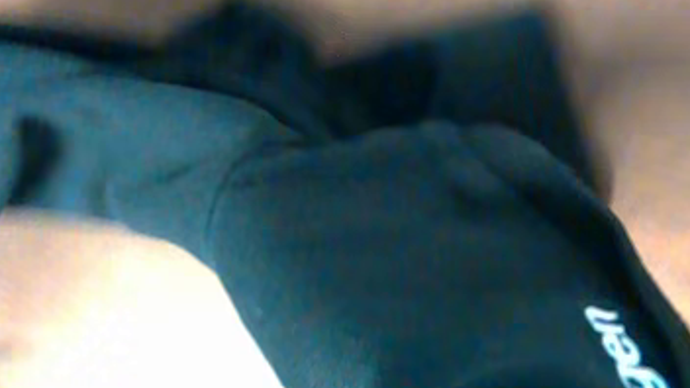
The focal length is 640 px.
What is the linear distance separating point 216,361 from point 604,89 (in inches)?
11.09

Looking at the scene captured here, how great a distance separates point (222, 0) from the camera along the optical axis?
1.408ft

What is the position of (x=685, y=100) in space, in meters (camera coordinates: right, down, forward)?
(0.169, -0.046, 0.309)

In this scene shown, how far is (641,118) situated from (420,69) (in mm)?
123

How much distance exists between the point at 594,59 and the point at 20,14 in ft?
1.38

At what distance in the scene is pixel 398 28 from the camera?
376 mm

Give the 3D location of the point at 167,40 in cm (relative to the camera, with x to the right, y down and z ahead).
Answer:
(-11.8, -10.3, 44.3)

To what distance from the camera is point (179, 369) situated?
0.42 meters

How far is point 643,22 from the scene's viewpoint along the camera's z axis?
0.32m

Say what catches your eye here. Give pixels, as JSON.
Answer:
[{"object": "cloth", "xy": [408, 277]}]

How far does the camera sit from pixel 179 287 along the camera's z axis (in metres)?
0.42

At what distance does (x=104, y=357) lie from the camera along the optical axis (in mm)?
443

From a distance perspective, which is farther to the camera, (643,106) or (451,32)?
(451,32)

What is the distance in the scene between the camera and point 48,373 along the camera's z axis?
0.46 metres

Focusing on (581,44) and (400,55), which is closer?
(581,44)

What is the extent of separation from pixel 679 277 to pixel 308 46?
0.814 feet

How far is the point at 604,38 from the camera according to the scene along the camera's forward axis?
0.33 m
